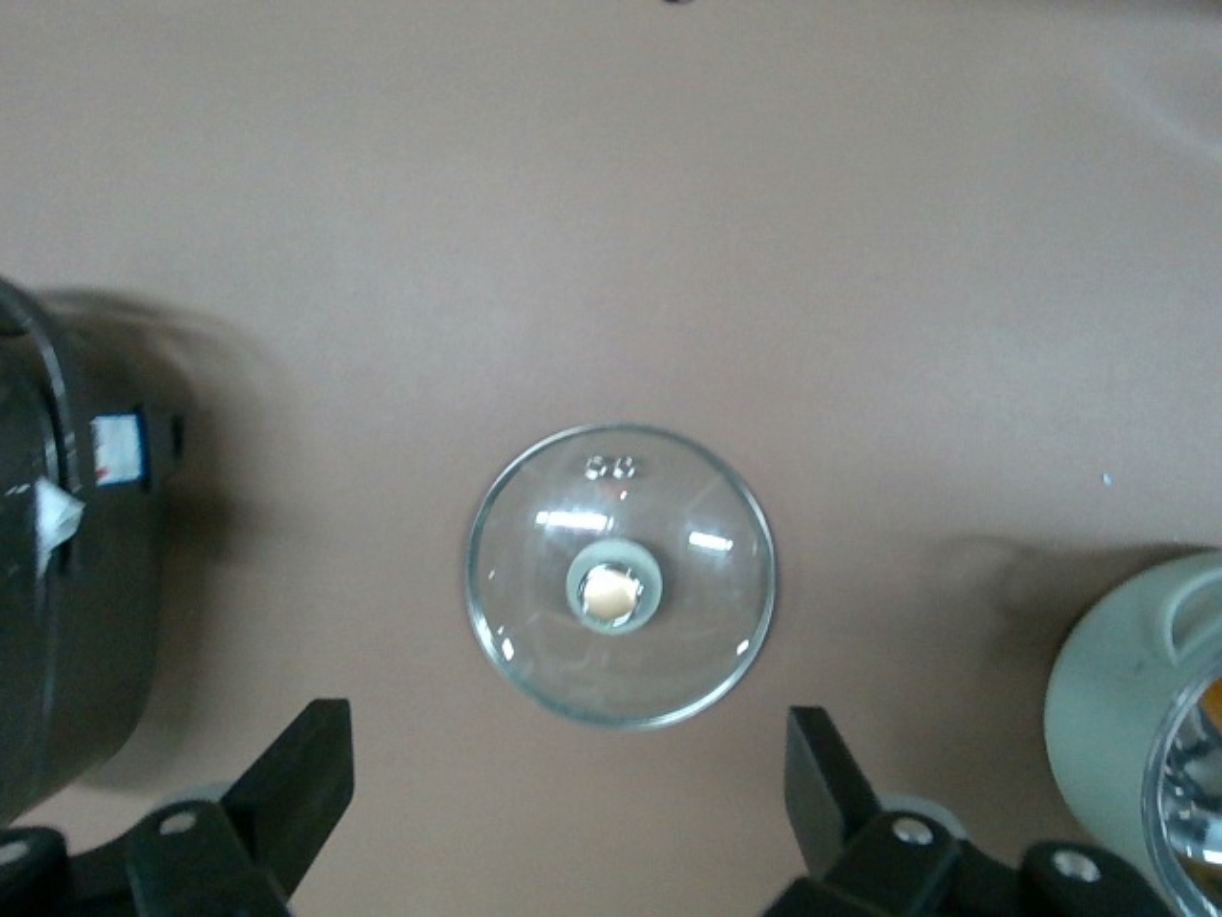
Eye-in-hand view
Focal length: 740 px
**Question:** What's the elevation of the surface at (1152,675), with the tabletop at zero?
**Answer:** It's 4.5 inches up.

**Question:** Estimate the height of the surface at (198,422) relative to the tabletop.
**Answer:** It's 0.0 inches up.

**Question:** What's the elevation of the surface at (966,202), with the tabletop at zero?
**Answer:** Its height is 0.0 inches.

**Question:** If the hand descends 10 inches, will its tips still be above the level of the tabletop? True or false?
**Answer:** True.

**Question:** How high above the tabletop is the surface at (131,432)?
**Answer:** It's 3.2 inches up.

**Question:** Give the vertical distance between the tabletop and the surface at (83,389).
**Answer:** Its height is 5.0 inches.

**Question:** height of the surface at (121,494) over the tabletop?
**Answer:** Its height is 3.9 inches.

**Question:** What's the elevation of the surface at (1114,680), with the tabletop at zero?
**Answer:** Its height is 3.4 inches.

